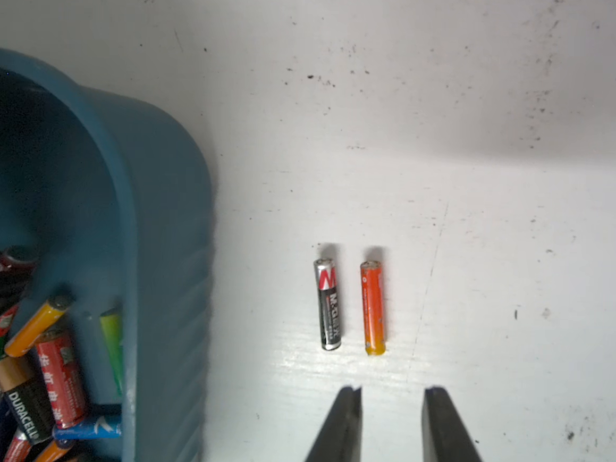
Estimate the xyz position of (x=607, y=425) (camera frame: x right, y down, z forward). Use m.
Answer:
(0.149, 0.091, 0.159)

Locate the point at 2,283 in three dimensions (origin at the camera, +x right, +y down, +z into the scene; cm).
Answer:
(-14.8, 2.3, 21.6)

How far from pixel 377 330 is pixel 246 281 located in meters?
0.071

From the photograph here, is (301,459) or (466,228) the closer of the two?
(466,228)

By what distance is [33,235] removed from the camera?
0.745 ft

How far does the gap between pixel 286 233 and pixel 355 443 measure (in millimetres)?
109

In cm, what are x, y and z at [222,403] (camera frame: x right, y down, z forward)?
(-4.4, 8.8, 21.9)

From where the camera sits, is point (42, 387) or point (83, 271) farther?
point (42, 387)

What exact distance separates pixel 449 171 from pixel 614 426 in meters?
0.146

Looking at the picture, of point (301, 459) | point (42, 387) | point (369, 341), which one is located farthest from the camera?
point (42, 387)

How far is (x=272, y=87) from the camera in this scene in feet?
0.561

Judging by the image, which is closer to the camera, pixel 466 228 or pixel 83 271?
pixel 466 228

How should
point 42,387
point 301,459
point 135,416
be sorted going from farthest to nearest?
point 42,387 → point 301,459 → point 135,416

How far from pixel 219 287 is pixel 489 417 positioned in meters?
0.153

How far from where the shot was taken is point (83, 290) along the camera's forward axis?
0.226 m

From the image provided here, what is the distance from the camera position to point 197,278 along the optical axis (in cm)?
18.8

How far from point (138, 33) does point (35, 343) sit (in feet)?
0.544

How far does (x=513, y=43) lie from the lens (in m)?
0.136

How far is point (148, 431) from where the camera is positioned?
166mm

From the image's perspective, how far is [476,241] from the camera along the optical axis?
0.158 m

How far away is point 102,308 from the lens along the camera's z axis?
8.86 inches

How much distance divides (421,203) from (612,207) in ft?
0.283

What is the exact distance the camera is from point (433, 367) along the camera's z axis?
178 millimetres
